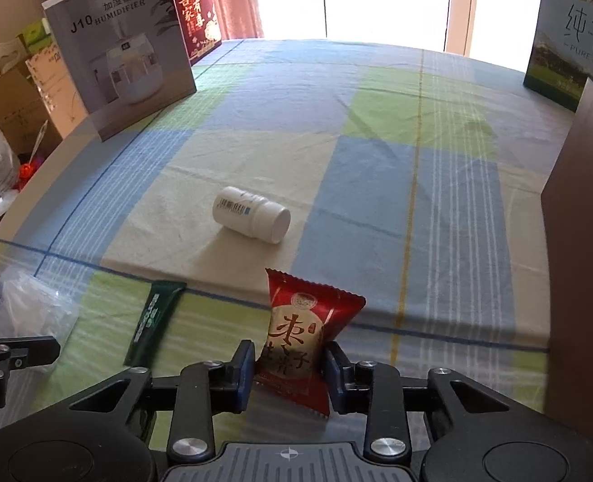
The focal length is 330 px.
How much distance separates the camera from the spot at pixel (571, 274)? 15 cm.
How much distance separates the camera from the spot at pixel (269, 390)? 16 cm.
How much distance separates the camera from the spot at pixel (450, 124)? 30 cm.
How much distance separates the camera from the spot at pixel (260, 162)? 27 cm.
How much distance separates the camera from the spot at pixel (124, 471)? 4 cm.
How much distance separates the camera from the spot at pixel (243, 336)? 18 cm.
